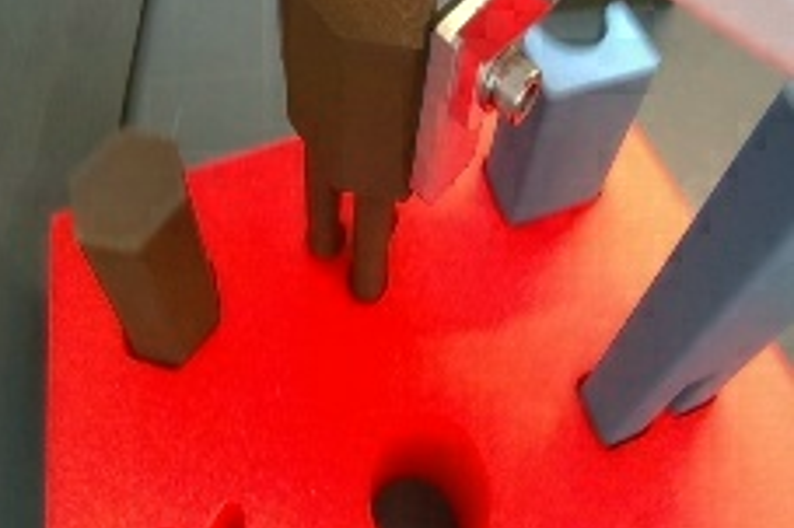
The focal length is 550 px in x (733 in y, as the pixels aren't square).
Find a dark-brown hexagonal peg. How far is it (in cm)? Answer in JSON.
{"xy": [134, 215], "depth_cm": 14.3}
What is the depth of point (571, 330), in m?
0.18
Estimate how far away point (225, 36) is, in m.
0.33
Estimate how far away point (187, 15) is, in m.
0.33
